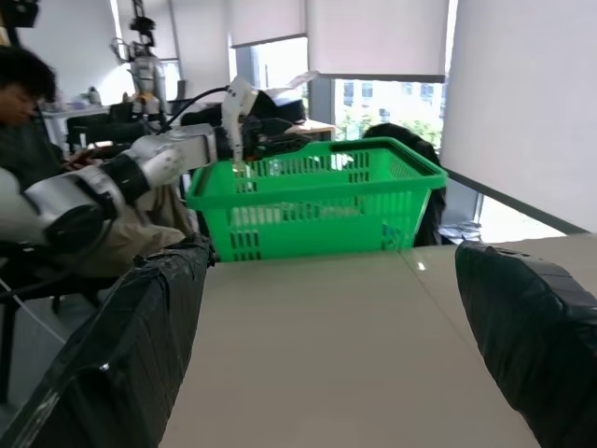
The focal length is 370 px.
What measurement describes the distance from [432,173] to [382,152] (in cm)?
21.5

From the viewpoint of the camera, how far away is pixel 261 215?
551 mm

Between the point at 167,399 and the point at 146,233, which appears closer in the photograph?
the point at 167,399

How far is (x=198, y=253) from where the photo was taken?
0.301ft

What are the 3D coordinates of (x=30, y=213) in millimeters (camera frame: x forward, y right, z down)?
(381, -277, -12)

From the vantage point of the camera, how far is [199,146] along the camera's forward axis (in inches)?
18.35

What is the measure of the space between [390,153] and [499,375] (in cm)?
74.5

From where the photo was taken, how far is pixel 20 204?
375mm

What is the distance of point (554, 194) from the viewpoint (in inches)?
34.57

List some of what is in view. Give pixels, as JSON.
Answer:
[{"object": "basket", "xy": [317, 191]}, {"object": "seated person", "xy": [27, 84]}]

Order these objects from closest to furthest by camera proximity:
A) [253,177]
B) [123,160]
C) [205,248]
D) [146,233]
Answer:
[205,248] < [123,160] < [253,177] < [146,233]

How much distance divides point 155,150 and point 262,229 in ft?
0.650

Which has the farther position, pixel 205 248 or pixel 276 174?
pixel 276 174

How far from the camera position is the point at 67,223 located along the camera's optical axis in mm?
393

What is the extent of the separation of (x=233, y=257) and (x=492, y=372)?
52.7 cm

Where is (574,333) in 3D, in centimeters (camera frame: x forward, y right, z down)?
(6.0, 4.6, 1.8)

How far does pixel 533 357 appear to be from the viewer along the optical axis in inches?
2.72

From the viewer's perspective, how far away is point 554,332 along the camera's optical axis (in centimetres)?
6.4
